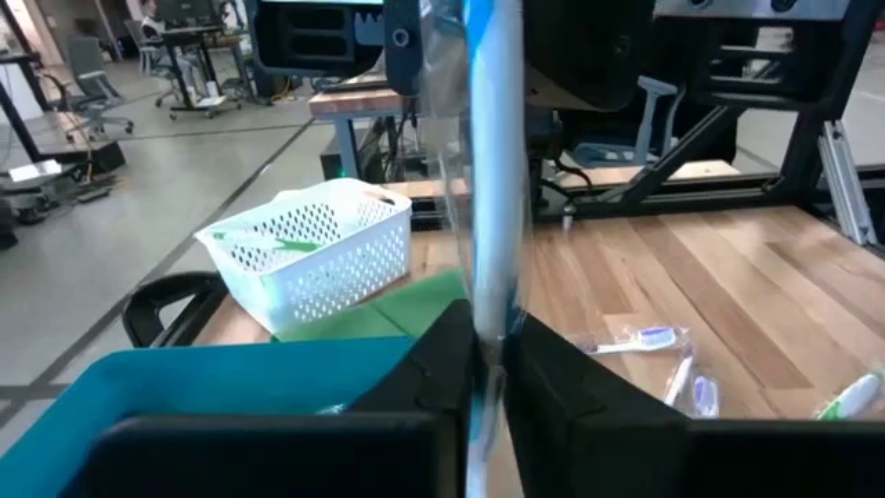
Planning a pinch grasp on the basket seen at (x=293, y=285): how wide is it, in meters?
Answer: approx. 0.202 m
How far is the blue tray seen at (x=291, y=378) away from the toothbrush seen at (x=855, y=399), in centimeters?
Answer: approx. 41.1 cm
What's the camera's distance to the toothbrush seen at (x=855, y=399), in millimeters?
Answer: approx. 316 mm
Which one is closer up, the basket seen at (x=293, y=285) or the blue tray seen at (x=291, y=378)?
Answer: the blue tray
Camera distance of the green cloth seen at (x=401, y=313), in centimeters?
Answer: approx. 44.6 cm
